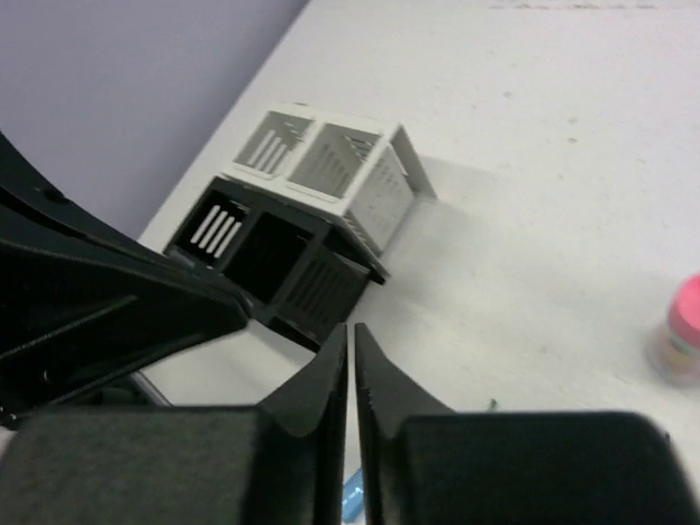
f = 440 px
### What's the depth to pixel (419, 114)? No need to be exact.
~0.59m

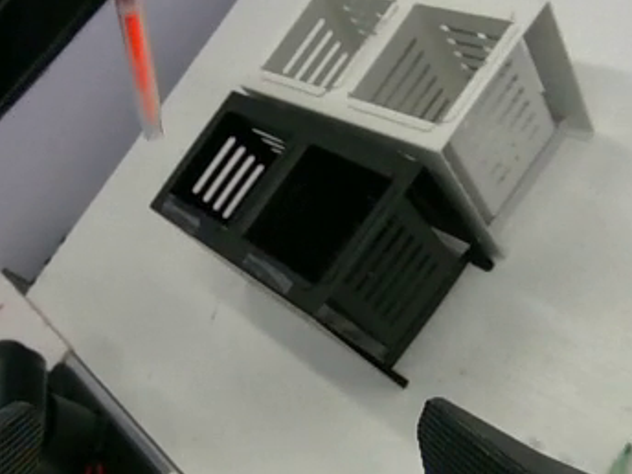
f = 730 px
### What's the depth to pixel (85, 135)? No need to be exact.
~0.83m

